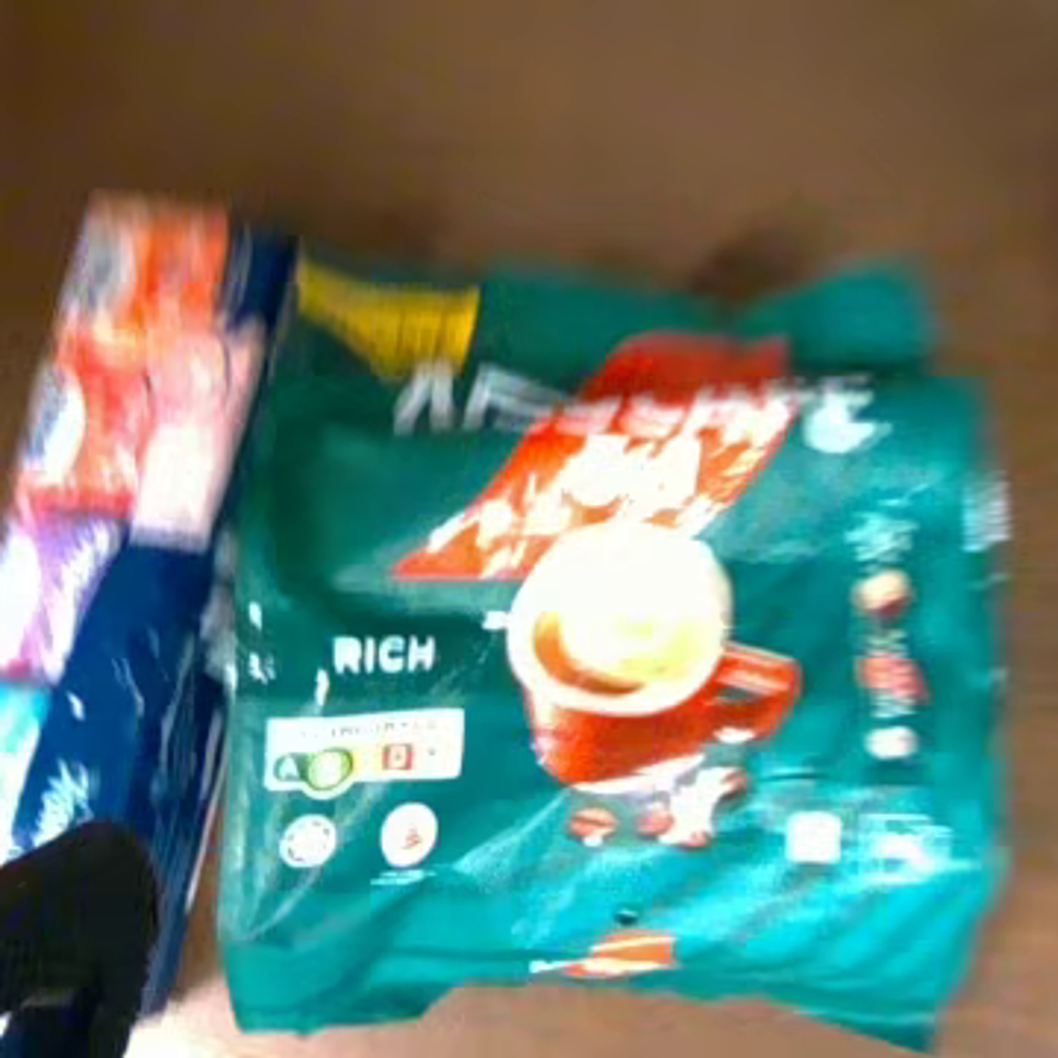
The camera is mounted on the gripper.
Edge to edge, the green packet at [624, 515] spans 198 mm.
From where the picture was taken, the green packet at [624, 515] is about 250 mm away.
